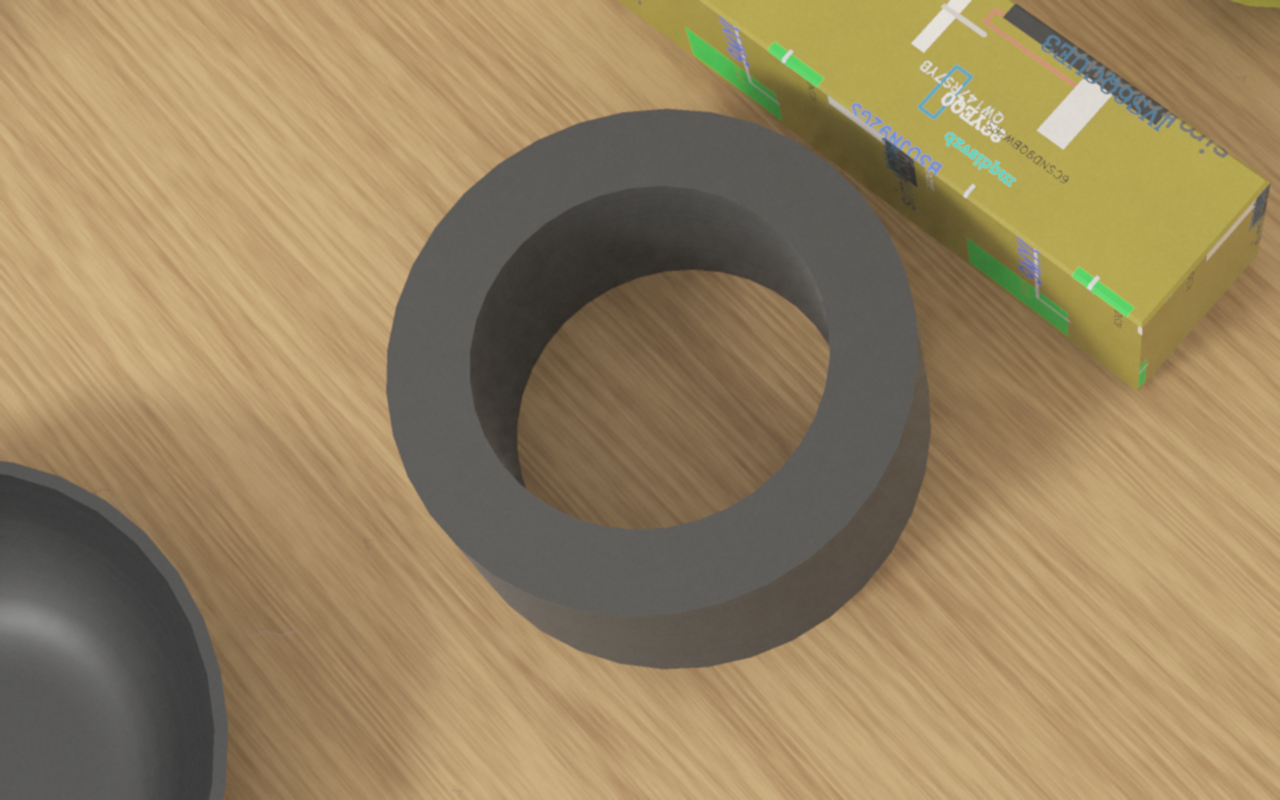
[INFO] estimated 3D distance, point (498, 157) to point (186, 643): 13.9 cm.
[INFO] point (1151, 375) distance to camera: 54.8 cm.
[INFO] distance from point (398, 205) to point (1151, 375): 18.1 cm.
